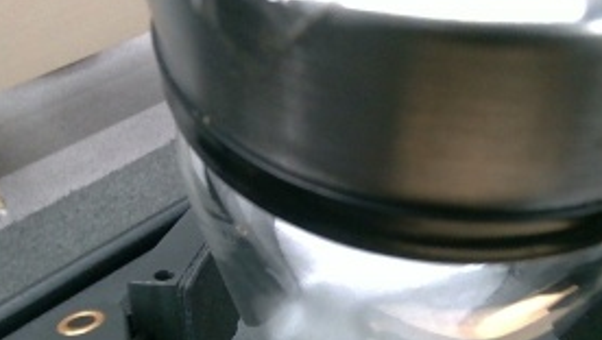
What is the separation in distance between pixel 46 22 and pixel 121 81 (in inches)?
21.64

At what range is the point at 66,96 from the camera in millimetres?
2136

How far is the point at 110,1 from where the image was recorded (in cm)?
170.9

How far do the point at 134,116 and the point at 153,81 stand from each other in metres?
0.226

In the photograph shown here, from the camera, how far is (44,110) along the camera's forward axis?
208.6cm

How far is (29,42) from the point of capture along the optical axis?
1.646 metres

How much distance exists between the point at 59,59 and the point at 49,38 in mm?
84

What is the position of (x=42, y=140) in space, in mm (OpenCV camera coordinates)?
(-1019, -113, 1962)

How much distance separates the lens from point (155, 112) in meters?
2.028

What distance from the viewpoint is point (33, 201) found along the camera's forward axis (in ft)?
5.725

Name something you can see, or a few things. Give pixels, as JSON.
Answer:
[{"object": "lid", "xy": [454, 123]}]

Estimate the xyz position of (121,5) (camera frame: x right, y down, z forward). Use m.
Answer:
(-0.623, -0.572, 1.736)

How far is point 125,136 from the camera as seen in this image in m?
1.941

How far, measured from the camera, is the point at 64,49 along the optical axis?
1717mm
